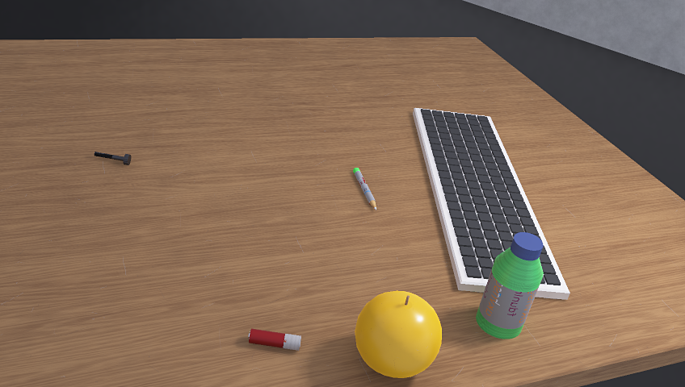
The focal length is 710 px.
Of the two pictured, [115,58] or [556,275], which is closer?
[556,275]

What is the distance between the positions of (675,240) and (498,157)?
10.45 inches

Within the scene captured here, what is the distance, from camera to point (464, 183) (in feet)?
3.200

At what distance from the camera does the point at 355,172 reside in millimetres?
978

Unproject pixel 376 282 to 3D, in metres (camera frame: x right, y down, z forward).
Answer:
(0.038, 0.101, 0.799)

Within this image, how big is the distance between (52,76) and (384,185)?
547 millimetres

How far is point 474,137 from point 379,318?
52.1cm

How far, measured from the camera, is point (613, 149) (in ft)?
3.839

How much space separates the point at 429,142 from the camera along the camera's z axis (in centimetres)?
106.6

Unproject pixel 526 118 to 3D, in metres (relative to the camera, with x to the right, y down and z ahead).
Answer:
(0.316, -0.130, 1.222)

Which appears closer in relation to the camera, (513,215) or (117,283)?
(117,283)

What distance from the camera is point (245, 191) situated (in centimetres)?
91.1

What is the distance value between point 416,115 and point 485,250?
13.73 inches

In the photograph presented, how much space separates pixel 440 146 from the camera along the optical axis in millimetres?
1055

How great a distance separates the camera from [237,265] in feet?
2.587

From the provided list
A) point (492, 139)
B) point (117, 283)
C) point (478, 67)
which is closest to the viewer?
point (117, 283)

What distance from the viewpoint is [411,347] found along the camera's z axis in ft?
2.104
